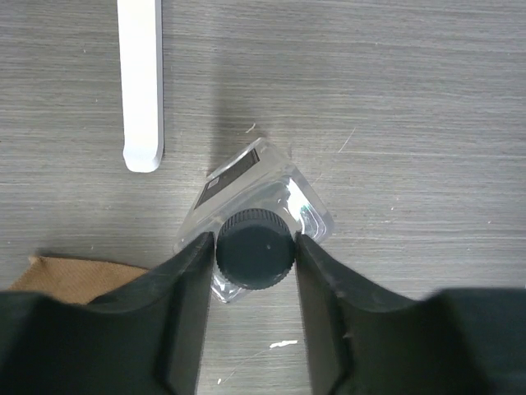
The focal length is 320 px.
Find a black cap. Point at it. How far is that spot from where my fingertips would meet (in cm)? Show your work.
Where the fingertips would meet: pixel (253, 240), depth ≈ 14.9 cm
Black cap: pixel (255, 254), depth ≈ 14.0 cm
Forward = object depth - fingertip depth = 14.0 - 14.9 = -0.9 cm
Right of the fingertips ≈ 0.1 cm
Down from the fingertips ≈ 0.5 cm
Distance = sqrt(forward^2 + right^2 + down^2) = sqrt((-0.9)^2 + 0.1^2 + 0.5^2) = 1.0 cm
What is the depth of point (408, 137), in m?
0.312
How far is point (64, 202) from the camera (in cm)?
30.8
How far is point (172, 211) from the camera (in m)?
0.318
